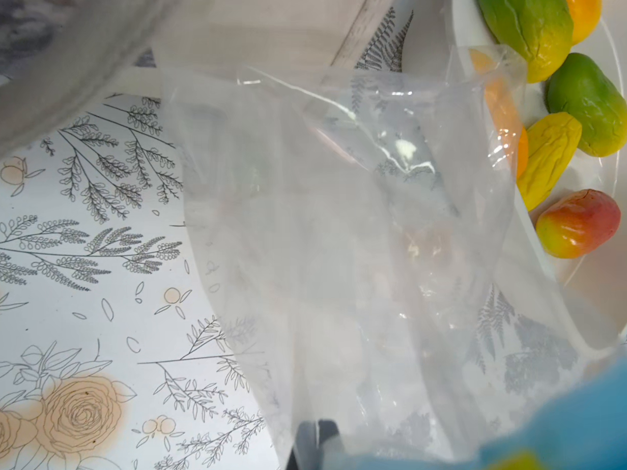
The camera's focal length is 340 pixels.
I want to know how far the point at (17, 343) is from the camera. 18 centimeters, roughly.
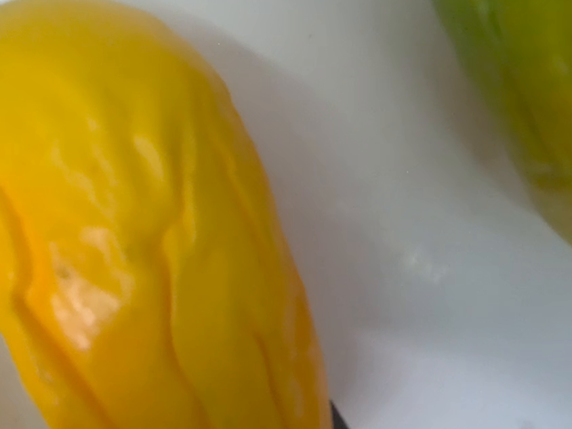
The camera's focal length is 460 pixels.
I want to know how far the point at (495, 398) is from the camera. 12 centimeters, roughly.
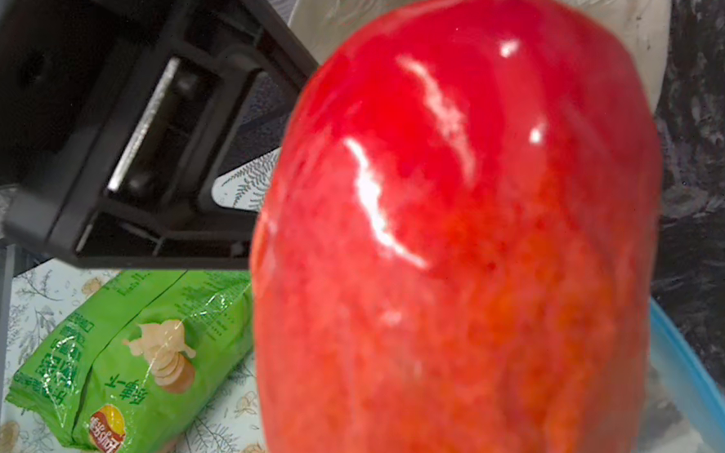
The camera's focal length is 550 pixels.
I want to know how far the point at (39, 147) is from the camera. 11 centimeters, roughly.
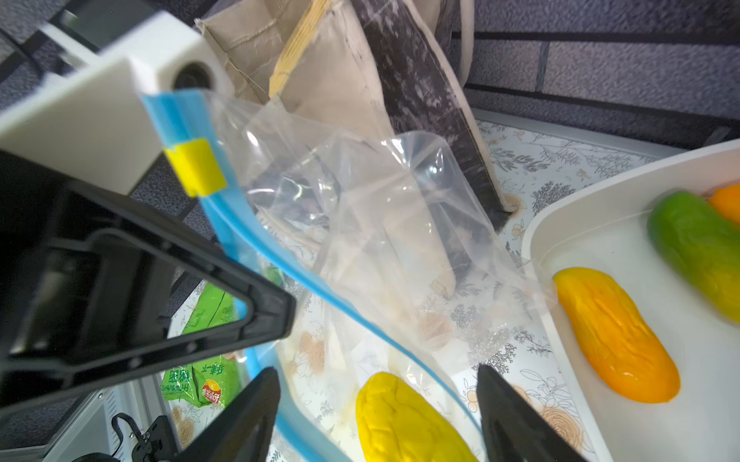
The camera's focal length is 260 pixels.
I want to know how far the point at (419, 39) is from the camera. 22 centimeters, roughly.
